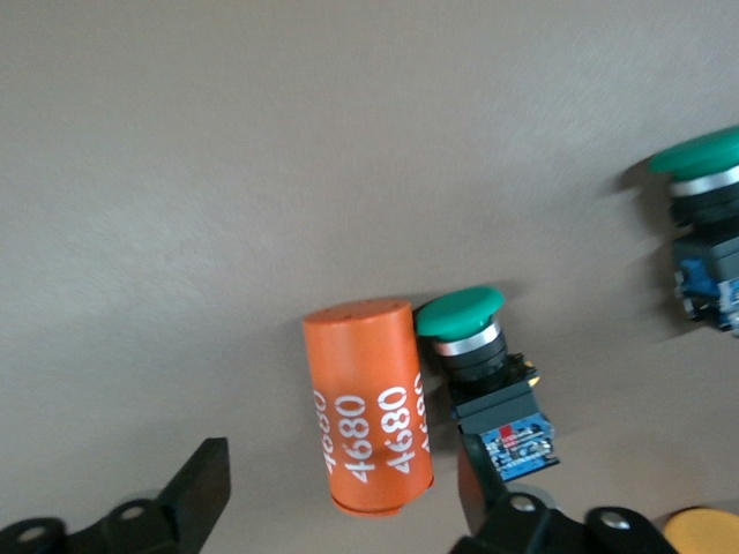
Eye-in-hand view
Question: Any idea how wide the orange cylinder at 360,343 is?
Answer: Looks like 0.043 meters.

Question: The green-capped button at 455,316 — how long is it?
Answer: Looks like 0.038 meters.

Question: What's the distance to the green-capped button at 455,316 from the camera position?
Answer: Approximately 0.181 meters.

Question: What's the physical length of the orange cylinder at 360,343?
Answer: It measures roughly 0.086 meters.

